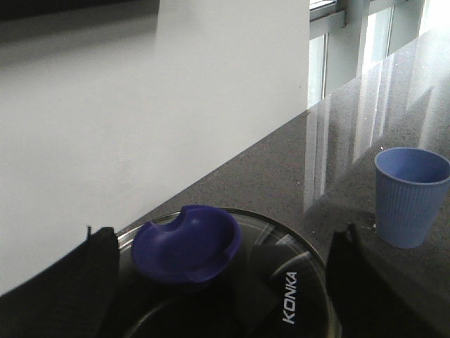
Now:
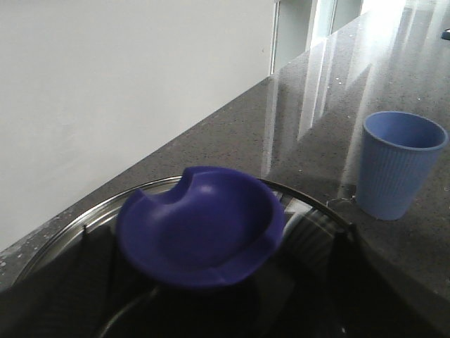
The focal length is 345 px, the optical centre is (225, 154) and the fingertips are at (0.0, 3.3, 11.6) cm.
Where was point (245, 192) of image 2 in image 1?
[220, 224]
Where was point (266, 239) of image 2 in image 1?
[225, 254]
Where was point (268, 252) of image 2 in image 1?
[225, 263]
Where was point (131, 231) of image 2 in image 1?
[140, 249]
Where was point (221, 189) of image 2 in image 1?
[205, 221]
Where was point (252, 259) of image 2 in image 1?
[215, 267]
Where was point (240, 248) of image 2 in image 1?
[210, 261]
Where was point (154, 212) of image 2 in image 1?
[158, 237]
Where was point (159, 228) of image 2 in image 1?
[159, 247]
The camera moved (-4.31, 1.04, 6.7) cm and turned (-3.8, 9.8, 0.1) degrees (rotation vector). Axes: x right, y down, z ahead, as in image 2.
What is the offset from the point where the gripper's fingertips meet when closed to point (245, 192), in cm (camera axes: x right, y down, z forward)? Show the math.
Same point in image 1: (220, 224)
Lens distortion: small
Without the rotation = (220, 224) rotated by (3.8, -9.8, -0.1) degrees = (161, 201)
Shift in x = 161 − 245 = -84 px
Pixels from centre = 161 − 225 = -64 px
Depth = (focal length × move right − pixels from centre × move ahead) / shift = (345 × (-4.31) − (-64) × 6.7) / (-84) = (-1486.95 − (-428.8)) / (-84) = -1058.15 / (-84) = 12.6 cm
Right of the camera = (x − centre x) × depth / focal length = (245 − 225) × 12.6 / 345 = 0.7 cm
Down from the camera = (y − centre y) × depth / focal length = (192 − 154) × 12.6 / 345 = 1.4 cm
From the fingertips = (right, down, depth) − fingertips = (0.7, 1.4, 12.6) − (0.0, 3.3, 11.6) = (0.7, -1.9, 1.0) cm
Would closing now pinch that exact spot? no
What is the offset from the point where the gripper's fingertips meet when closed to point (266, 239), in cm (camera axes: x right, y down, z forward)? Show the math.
Same point in image 1: (225, 254)
Lens distortion: small
Without the rotation = (225, 254) rotated by (3.8, -9.8, -0.1) degrees = (166, 231)
Shift in x = 166 − 266 = -100 px
Pixels from centre = 166 − 225 = -59 px
Depth = (focal length × move right − pixels from centre × move ahead) / shift = (345 × (-4.31) − (-59) × 6.7) / (-100) = (-1486.95 − (-395.3)) / (-100) = -1091.65 / (-100) = 10.9 cm
Right of the camera = (x − centre x) × depth / focal length = (266 − 225) × 10.9 / 345 = 1.3 cm
Down from the camera = (y − centre y) × depth / focal length = (239 − 154) × 10.9 / 345 = 2.7 cm
From the fingertips = (right, down, depth) − fingertips = (1.3, 2.7, 10.9) − (0.0, 3.3, 11.6) = (1.3, -0.6, -0.7) cm
Would closing now pinch that exact spot? yes
